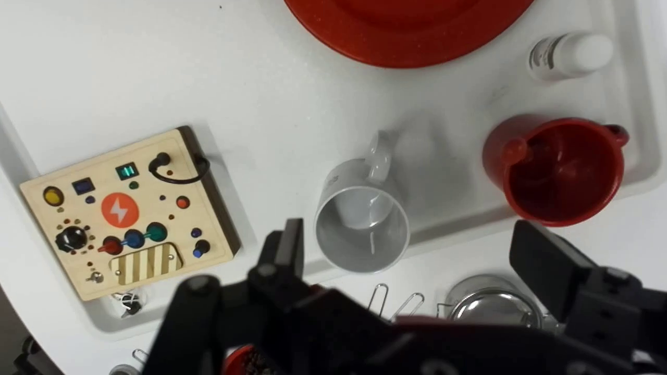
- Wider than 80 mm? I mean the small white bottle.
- no
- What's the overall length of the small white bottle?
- 74 mm
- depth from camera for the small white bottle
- 297 mm
